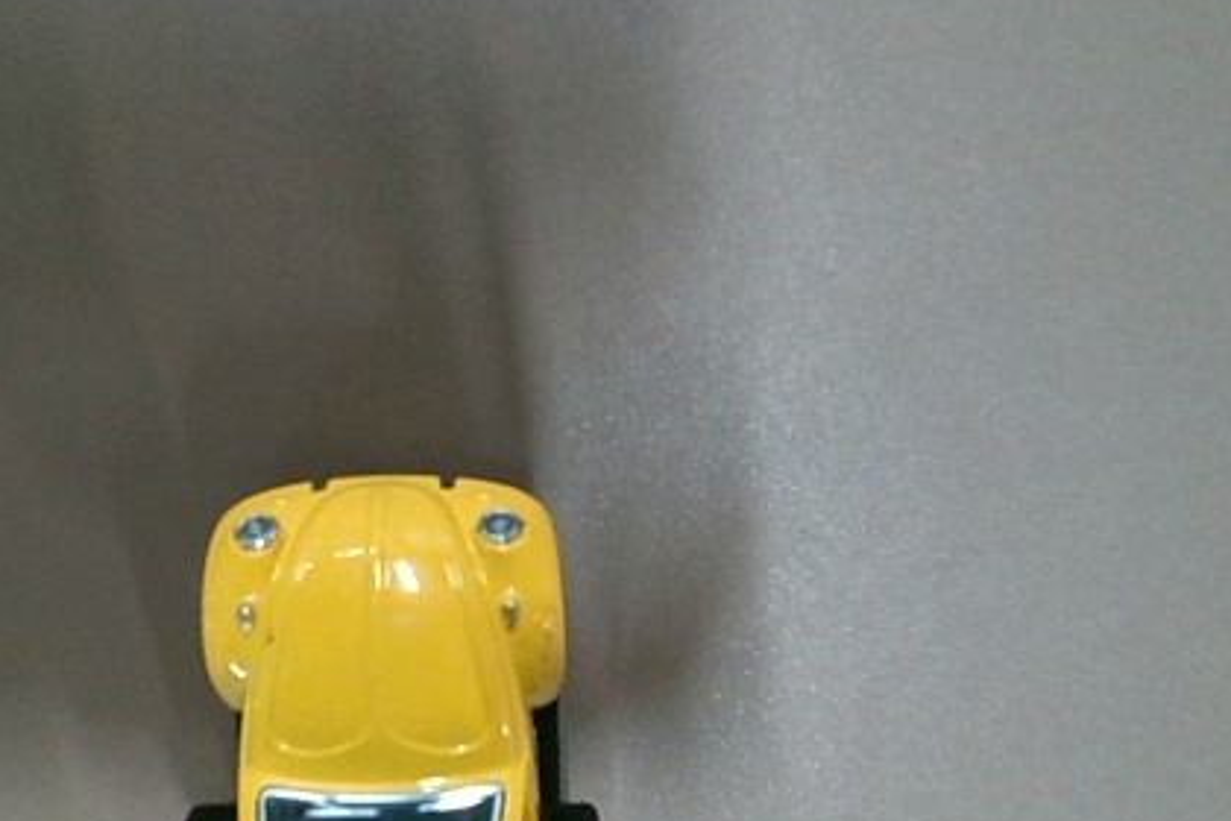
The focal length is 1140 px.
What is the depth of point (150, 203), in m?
0.15
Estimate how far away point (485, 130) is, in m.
0.15
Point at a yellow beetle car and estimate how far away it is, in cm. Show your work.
Pixel: (382, 614)
Edges: (238, 809), (540, 809)
Size in pixels = 540 − 238 = 302 px
Physical size ≈ 3.5 cm
Distance from the camera = focal length × physical size / size in pixels = 1140 × 3.5 / 302 = 13.2 cm
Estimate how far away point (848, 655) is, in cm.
16.0
